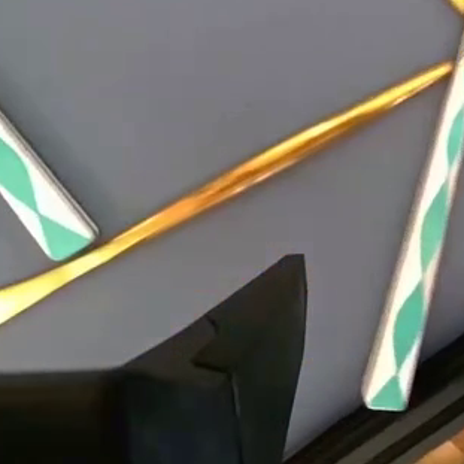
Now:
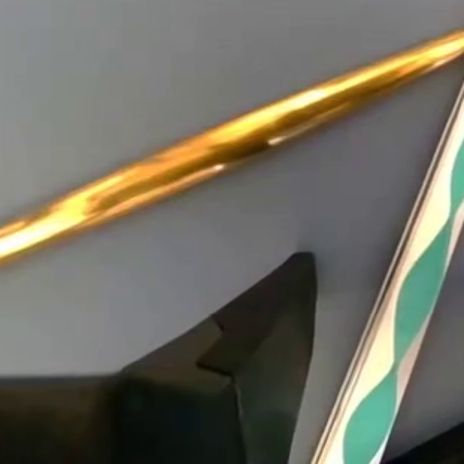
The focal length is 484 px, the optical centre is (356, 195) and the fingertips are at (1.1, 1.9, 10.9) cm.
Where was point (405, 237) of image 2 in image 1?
[412, 211]
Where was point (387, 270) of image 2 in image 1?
[400, 236]
